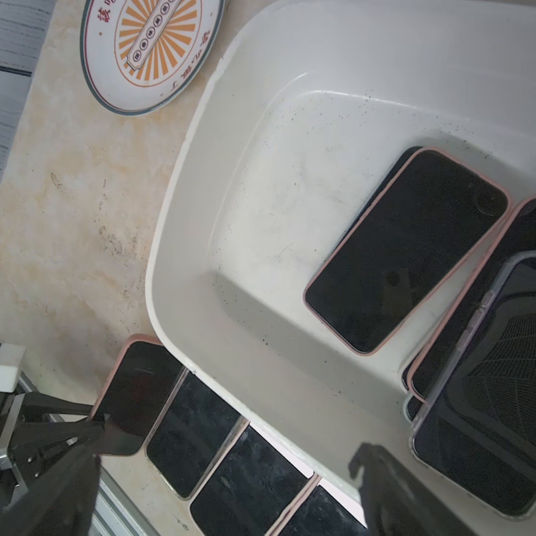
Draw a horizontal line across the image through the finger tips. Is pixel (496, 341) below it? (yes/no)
no
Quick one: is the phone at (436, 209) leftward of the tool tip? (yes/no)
no
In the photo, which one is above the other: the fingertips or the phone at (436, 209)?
the phone at (436, 209)
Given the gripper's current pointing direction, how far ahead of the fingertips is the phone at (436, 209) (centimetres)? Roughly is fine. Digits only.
17
